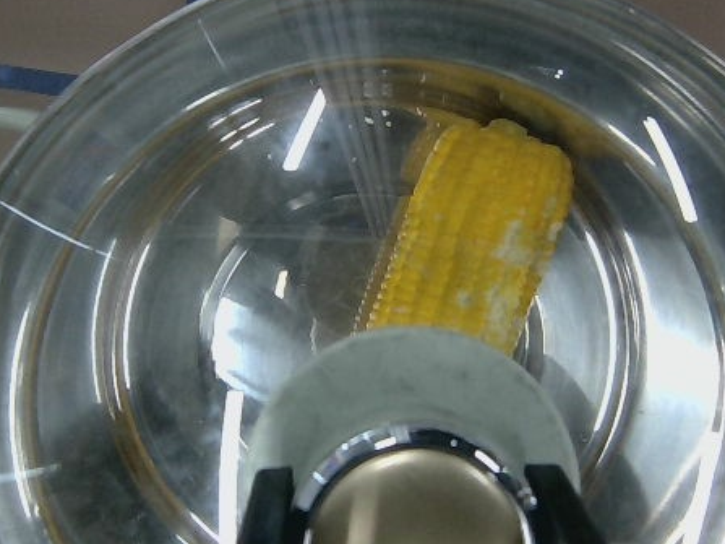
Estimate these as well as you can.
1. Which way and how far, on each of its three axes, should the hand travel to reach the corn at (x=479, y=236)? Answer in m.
Right: 0.028m; up: 0.051m; forward: 0.086m.
